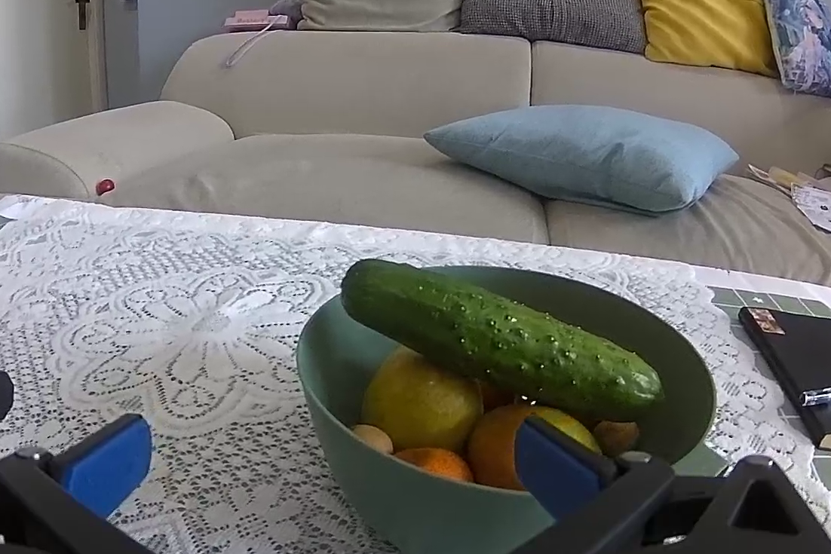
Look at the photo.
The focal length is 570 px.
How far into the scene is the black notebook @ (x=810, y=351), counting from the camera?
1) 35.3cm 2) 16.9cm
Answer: 1
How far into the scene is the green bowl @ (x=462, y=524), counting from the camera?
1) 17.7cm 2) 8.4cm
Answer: 1
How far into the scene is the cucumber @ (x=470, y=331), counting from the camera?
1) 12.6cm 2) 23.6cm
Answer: 2
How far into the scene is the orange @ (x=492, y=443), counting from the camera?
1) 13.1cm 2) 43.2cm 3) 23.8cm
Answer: 3
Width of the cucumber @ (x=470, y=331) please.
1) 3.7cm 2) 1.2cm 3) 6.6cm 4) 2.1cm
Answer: 1
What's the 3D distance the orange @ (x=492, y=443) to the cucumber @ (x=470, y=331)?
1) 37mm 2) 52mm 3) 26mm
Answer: 2
